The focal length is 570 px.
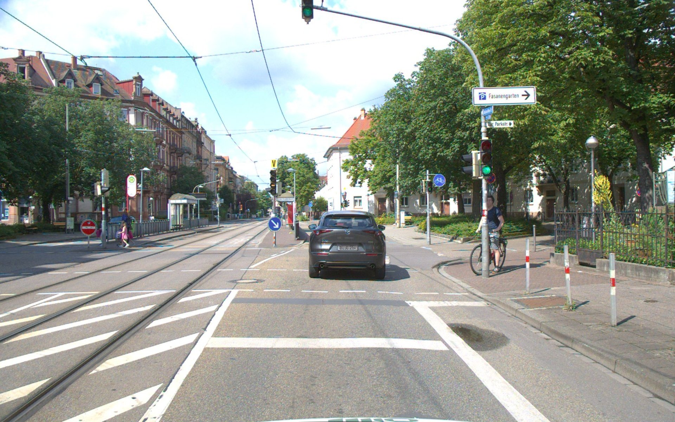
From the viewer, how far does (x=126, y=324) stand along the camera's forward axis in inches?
301

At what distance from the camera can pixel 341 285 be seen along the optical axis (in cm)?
1183

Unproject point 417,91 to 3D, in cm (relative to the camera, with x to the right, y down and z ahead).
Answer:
(429, -634, 3250)

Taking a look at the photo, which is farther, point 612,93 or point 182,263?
point 612,93

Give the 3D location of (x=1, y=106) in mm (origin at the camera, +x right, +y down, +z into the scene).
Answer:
(-20472, -5793, 34078)

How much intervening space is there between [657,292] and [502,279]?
363 cm

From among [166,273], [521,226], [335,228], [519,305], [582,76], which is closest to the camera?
[519,305]

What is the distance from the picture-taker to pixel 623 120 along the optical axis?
22.0 meters

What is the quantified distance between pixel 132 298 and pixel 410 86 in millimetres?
27394

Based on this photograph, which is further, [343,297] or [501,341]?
[343,297]

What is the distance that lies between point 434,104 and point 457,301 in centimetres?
2206

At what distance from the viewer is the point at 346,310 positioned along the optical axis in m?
8.83

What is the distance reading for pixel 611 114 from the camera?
68.8 feet

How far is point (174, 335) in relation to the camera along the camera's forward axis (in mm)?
6953

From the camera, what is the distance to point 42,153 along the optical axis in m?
44.0

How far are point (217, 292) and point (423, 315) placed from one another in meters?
4.19

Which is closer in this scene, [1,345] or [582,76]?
[1,345]

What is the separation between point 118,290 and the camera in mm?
11270

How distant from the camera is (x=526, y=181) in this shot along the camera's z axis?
66.3 meters

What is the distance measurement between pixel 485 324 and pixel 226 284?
5785 mm

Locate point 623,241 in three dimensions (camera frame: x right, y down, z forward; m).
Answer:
(6.30, 0.71, 12.75)

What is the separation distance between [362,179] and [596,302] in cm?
6703

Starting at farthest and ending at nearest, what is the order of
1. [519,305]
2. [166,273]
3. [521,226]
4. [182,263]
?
[521,226], [182,263], [166,273], [519,305]
